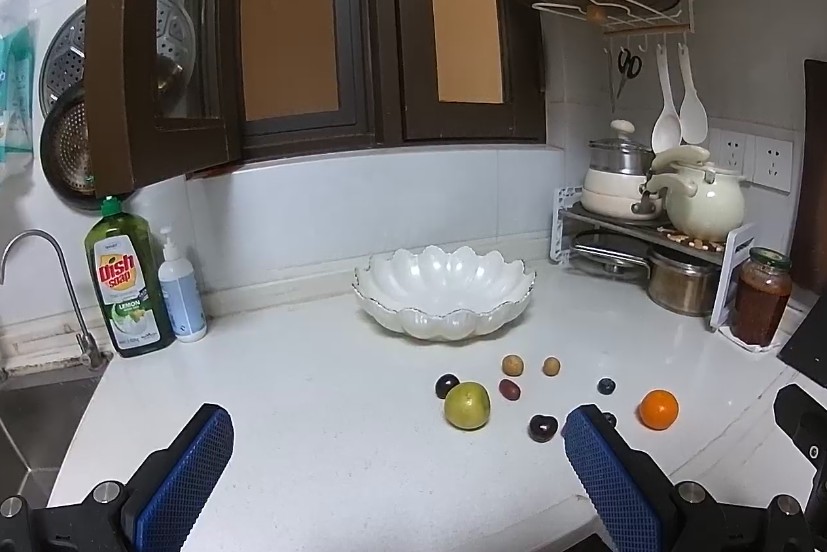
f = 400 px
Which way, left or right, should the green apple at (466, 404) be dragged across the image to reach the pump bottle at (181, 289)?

left

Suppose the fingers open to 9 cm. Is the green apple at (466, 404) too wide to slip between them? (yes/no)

no

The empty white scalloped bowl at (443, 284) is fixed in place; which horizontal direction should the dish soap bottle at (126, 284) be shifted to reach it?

right

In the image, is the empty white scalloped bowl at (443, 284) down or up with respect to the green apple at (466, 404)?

up

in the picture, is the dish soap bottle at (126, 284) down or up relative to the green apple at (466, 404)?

up

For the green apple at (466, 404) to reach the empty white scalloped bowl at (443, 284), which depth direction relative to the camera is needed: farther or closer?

farther

